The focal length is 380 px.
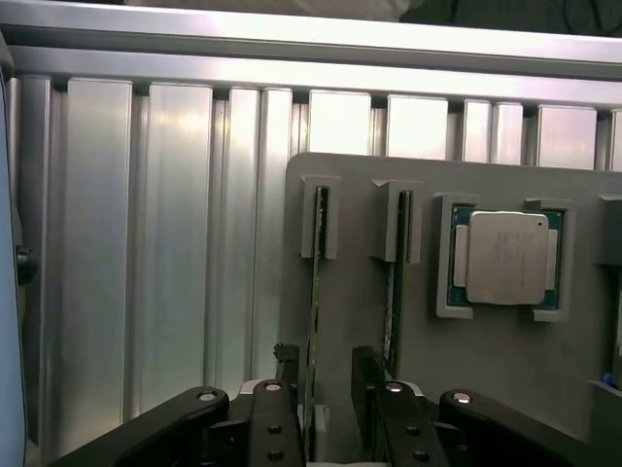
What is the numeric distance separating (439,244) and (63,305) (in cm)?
18.7

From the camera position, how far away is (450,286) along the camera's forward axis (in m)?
0.180

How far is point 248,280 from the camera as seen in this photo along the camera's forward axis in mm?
194

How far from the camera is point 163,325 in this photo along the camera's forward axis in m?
0.192

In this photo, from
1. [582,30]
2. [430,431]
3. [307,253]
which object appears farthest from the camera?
[582,30]

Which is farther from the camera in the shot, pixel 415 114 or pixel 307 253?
pixel 415 114

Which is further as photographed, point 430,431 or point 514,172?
point 514,172

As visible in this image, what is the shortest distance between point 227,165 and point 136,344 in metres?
0.101

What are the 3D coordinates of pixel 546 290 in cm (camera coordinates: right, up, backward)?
(11.3, -2.5, -18.0)

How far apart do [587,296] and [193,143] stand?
214 millimetres

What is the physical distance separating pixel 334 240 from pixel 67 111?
0.148m

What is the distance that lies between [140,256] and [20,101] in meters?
0.095

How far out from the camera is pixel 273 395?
10.5 centimetres

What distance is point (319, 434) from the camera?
0.559ft

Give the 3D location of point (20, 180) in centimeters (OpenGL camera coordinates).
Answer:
(-14.2, 2.8, -18.6)

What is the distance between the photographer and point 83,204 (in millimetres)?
189

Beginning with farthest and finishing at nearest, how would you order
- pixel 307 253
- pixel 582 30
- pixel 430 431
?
1. pixel 582 30
2. pixel 307 253
3. pixel 430 431

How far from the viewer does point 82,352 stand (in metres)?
0.190

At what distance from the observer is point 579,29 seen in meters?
1.079

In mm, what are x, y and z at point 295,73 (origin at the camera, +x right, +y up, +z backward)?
(-7, 83, -193)

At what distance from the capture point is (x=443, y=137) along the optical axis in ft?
0.641

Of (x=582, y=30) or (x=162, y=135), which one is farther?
(x=582, y=30)

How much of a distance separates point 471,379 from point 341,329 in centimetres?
7.1
